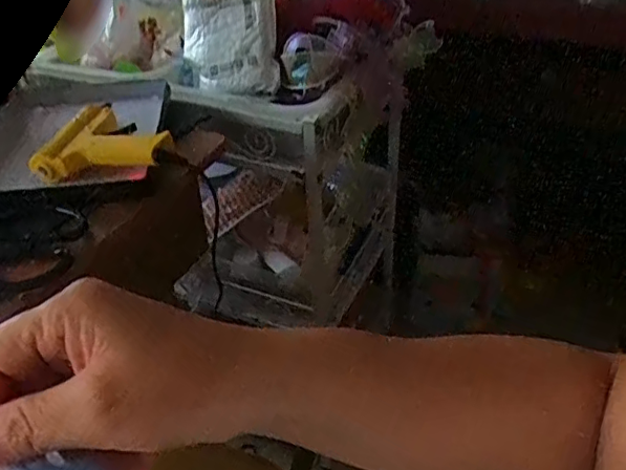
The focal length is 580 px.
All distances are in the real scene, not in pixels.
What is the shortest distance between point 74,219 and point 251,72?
1.024ft

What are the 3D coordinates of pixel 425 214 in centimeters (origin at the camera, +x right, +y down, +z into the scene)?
(24.6, -4.5, 128.3)

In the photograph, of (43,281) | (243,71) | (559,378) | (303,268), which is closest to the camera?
(559,378)

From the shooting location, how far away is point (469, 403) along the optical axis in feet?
0.865

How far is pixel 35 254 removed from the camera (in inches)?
18.29

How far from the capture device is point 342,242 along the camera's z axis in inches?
35.14

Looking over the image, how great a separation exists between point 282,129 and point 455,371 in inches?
18.19

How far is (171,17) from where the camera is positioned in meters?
0.782

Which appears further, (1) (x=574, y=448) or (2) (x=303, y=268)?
(2) (x=303, y=268)

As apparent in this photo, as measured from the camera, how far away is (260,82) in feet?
2.340

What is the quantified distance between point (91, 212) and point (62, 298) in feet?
1.071

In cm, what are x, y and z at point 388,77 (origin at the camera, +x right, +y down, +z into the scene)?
(11.1, -23.2, 85.7)

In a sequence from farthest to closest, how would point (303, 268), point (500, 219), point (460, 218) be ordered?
point (460, 218)
point (500, 219)
point (303, 268)

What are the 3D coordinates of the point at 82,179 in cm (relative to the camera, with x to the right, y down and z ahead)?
(-20.5, -4.9, 51.9)

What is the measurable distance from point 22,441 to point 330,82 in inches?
22.16

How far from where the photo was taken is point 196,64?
741 millimetres

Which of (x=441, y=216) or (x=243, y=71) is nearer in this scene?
(x=243, y=71)

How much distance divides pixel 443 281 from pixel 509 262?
13.8 centimetres

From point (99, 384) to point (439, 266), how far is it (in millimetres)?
1047

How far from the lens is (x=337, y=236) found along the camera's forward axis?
0.879 metres

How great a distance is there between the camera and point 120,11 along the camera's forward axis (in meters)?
0.870

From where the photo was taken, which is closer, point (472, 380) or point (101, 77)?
point (472, 380)

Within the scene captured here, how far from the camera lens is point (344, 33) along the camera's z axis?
68.9cm
